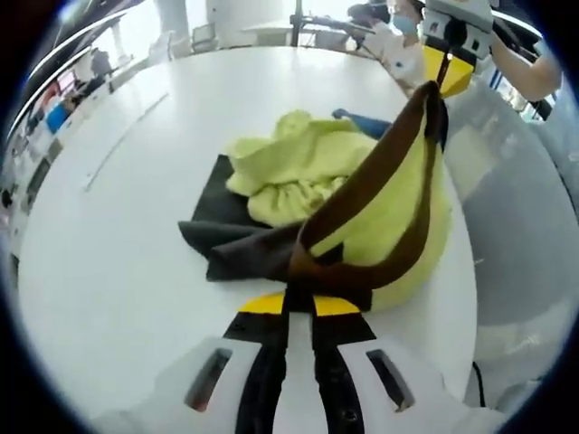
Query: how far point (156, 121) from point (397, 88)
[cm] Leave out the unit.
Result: 55.3
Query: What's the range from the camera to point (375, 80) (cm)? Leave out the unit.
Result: 37.1
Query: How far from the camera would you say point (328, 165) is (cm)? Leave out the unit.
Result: 15.2
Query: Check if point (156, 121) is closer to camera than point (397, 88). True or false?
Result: True.
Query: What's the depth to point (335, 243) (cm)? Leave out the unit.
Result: 10.9
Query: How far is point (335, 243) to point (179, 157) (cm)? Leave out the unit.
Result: 21.0
